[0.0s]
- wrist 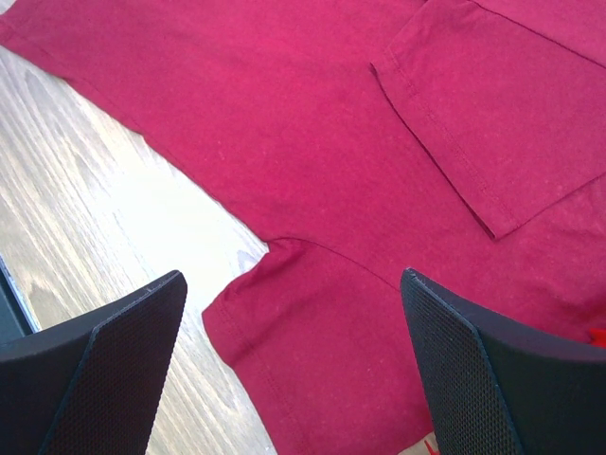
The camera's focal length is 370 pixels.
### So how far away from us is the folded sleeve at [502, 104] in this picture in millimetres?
308

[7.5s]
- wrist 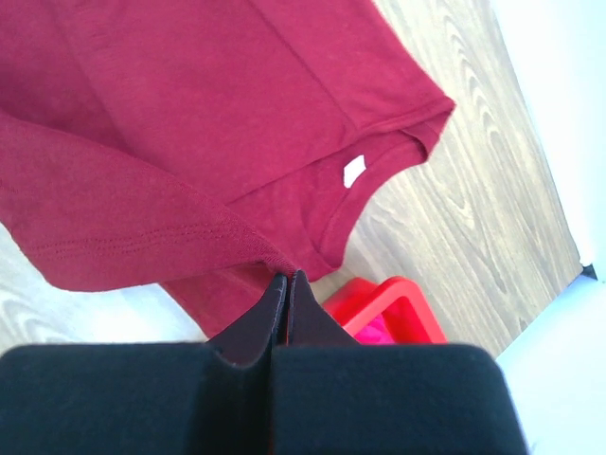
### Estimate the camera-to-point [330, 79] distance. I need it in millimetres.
323

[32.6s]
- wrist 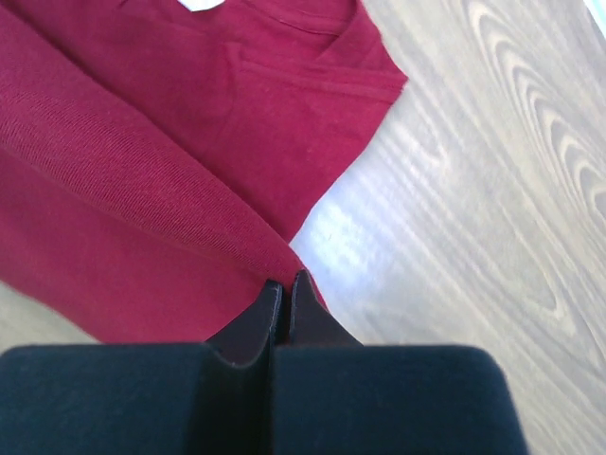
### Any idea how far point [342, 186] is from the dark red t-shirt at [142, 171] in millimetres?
128

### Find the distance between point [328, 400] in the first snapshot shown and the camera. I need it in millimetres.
286

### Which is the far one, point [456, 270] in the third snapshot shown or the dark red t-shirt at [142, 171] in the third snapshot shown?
point [456, 270] in the third snapshot shown

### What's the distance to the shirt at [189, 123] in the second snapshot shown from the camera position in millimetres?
288

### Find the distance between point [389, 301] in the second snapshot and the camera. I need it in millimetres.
297

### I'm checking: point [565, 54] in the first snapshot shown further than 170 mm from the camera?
Yes

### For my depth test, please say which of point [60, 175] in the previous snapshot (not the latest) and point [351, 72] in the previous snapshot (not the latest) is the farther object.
point [351, 72] in the previous snapshot (not the latest)

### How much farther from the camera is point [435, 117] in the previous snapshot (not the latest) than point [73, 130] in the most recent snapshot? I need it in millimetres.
209

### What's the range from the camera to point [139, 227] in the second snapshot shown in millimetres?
180

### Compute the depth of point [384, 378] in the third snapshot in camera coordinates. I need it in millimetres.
32

